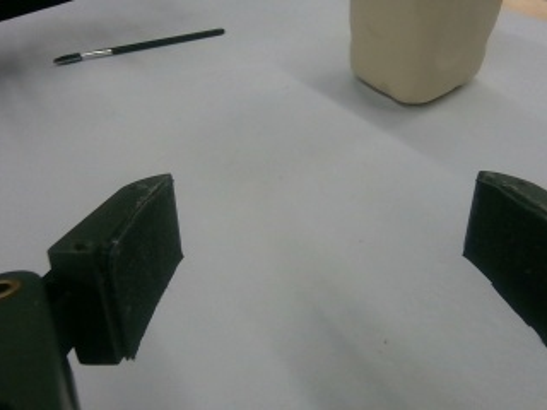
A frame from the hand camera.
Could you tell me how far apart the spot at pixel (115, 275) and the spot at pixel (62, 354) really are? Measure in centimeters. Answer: 1.7
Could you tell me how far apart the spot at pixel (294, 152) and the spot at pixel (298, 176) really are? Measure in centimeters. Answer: 2.3
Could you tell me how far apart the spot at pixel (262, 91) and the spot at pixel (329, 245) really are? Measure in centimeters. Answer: 16.5
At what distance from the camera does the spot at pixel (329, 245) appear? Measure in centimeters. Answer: 19.6
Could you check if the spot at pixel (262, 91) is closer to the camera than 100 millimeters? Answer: No.
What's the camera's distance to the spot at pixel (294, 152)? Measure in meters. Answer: 0.249
